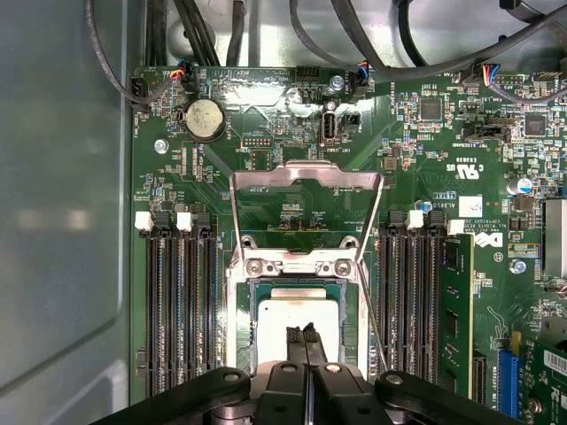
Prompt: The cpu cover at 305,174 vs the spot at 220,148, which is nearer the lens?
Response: The cpu cover at 305,174.

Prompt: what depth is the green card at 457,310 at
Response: 168 mm.

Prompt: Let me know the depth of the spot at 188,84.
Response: 179 mm.

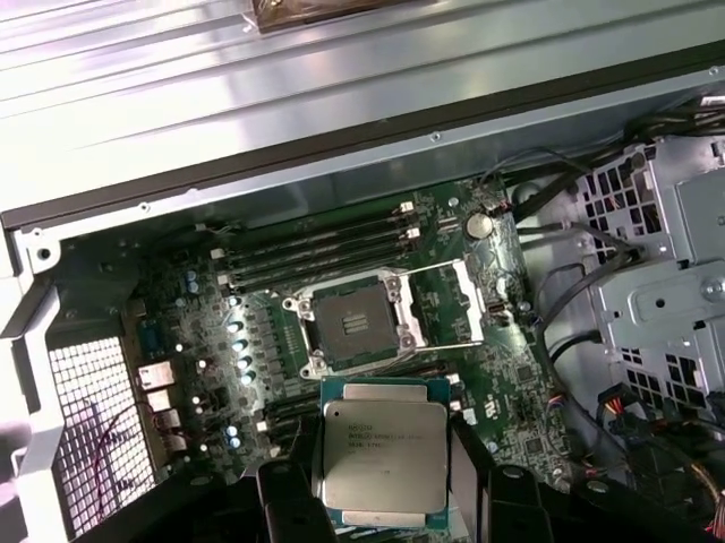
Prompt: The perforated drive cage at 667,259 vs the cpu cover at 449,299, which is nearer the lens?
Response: The perforated drive cage.

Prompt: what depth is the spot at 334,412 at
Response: 150 mm.

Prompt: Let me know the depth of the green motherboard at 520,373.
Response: 356 mm.

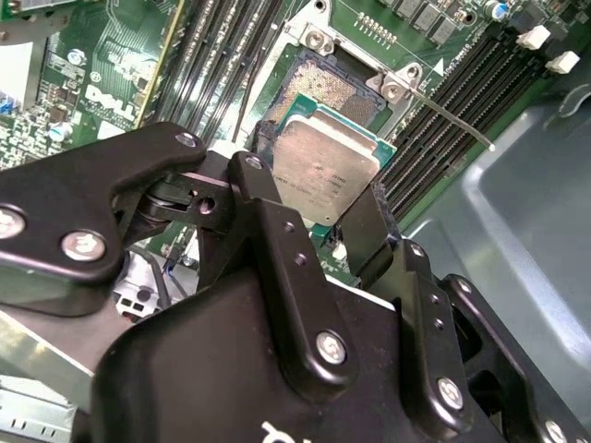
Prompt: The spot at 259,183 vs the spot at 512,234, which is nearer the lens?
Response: The spot at 259,183.

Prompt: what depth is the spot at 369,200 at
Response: 151 mm.

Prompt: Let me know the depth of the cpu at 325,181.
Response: 153 mm.

